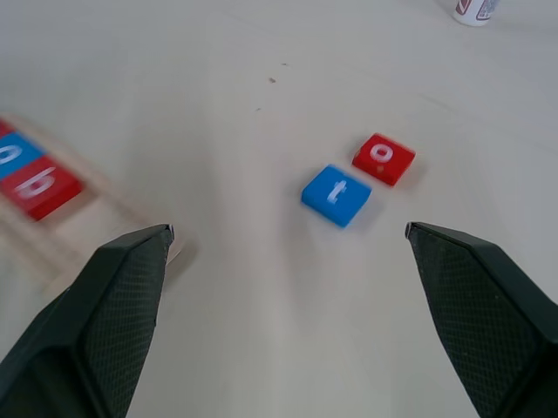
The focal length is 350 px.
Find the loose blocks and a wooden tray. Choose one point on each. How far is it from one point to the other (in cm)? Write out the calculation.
Loose blocks: at (336, 195), depth ≈ 21.5 cm
Wooden tray: at (88, 218), depth ≈ 20.7 cm
Gap in the image plane ≈ 15.2 cm
Depth gap = 21.5 − 20.7 = 0.8 cm
Straight-line distance = √(gap in the image plane² + depth gap²) = √(15.2² + 0.8²) = 15.2 cm
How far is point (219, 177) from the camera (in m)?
0.234
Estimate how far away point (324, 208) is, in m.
0.211
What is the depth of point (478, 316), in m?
0.070
